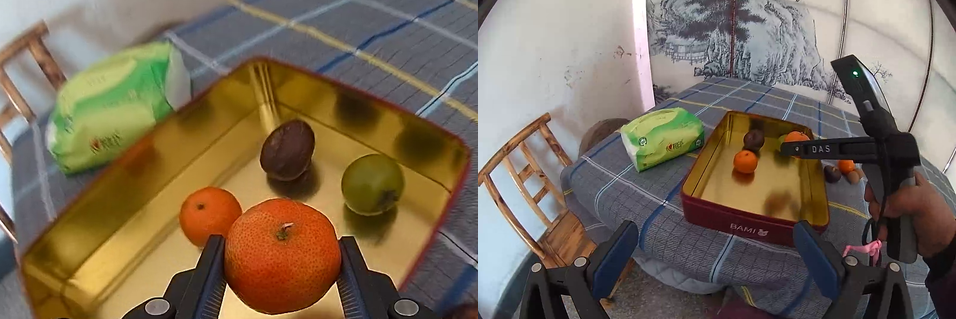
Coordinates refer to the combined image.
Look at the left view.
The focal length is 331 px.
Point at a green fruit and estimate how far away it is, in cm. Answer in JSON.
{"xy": [370, 184], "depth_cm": 17.7}
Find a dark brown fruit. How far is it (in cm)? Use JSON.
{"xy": [286, 142], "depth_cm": 20.9}
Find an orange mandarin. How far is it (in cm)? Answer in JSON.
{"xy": [282, 261], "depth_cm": 9.9}
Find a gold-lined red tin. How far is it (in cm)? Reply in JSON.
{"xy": [106, 191], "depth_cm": 19.7}
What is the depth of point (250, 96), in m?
0.261
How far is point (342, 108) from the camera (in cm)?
22.3
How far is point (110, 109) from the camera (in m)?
0.240
